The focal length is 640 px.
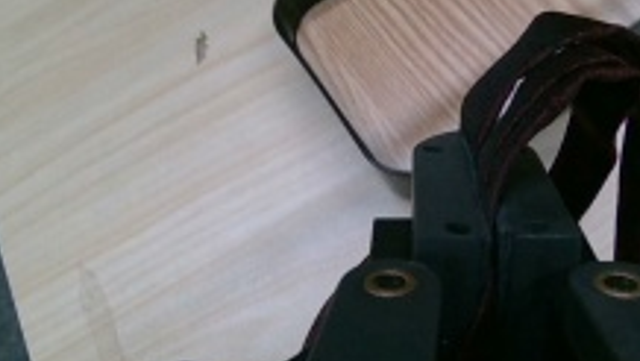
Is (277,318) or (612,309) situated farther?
(277,318)

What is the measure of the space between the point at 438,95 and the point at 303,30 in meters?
0.063

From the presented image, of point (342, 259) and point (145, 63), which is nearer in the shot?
point (342, 259)

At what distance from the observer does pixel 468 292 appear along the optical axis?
8.4 cm

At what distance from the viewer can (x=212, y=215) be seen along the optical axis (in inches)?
10.13

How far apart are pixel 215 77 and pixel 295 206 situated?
0.072 m

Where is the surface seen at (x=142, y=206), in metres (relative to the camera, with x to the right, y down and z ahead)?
(-0.069, 0.011, 0.269)

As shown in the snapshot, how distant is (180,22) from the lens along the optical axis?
0.978ft

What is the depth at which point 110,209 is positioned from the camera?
0.898 feet

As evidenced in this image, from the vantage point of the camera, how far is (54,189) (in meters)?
0.287

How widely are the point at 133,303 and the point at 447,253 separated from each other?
0.195m

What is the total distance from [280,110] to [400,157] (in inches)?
2.38

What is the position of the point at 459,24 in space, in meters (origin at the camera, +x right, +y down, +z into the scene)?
(0.054, -0.060, 0.241)

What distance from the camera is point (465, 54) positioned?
0.774 feet

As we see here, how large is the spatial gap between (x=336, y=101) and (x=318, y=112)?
0.54 inches

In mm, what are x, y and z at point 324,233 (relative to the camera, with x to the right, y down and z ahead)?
(2, 20, 239)

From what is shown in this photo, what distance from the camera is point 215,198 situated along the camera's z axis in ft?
0.852

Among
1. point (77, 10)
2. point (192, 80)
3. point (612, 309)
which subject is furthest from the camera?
point (77, 10)

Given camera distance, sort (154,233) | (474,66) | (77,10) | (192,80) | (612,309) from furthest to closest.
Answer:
(77,10), (192,80), (154,233), (474,66), (612,309)

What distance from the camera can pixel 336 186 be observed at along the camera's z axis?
9.63 inches

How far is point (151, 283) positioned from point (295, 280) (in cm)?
5.8

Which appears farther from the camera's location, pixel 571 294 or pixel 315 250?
pixel 315 250

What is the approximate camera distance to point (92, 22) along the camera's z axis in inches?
12.38
